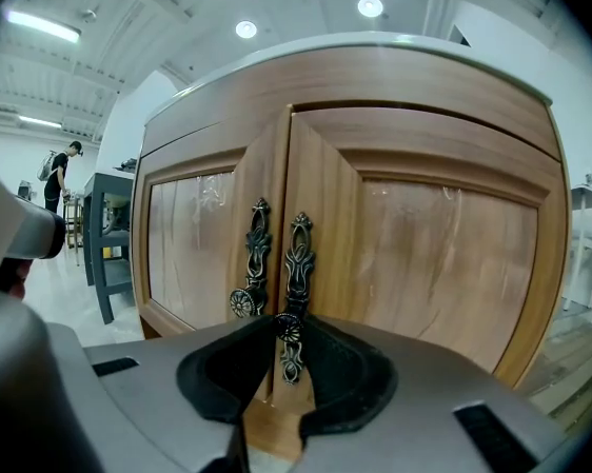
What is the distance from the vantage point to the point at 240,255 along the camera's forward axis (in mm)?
116

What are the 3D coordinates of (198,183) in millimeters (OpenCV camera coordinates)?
(-98, -53, 140)

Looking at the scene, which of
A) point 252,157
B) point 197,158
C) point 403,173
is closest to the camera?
point 403,173

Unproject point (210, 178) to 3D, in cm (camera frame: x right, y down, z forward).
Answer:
(-8.1, -5.5, 13.4)

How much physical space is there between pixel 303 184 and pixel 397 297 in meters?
0.11

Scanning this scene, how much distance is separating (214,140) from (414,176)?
0.547ft

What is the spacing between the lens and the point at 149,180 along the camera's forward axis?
17.4 cm

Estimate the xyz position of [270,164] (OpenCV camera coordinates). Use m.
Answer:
(-0.018, -0.051, 0.106)

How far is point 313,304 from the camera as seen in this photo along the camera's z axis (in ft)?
0.38

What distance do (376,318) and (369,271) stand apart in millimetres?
43

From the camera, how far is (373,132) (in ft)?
0.29

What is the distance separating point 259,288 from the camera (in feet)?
0.36

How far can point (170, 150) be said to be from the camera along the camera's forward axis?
0.15m

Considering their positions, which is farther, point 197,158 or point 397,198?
point 197,158

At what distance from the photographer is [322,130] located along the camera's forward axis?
97 millimetres

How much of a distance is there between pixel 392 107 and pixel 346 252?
4.20 inches

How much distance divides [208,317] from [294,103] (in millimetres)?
213

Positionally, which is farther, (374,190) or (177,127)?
(177,127)

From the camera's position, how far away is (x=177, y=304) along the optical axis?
0.526ft

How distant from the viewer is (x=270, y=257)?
0.11 m

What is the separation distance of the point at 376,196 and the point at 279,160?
69mm

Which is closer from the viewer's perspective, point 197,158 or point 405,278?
point 405,278

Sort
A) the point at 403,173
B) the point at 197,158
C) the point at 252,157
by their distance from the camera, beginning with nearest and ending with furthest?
the point at 403,173
the point at 252,157
the point at 197,158
